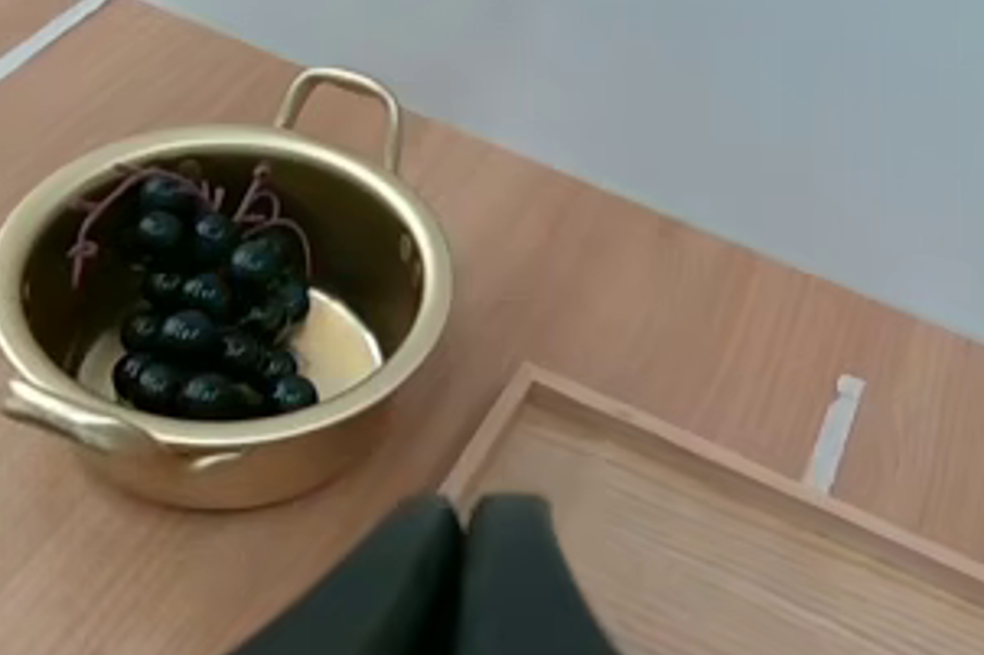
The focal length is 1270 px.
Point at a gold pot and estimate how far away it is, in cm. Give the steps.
Pixel: (386, 268)
Edges: (3, 395), (439, 231)
Apparent size = √((439 − 3)² + (395 − 231)²) = 466 px
True size ≈ 16.8 cm
Distance from the camera = focal length × true size ÷ apparent size = 1270 × 16.8 ÷ 466 = 45.8 cm
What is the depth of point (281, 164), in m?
0.52
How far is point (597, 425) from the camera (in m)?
0.51
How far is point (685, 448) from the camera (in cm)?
50.2
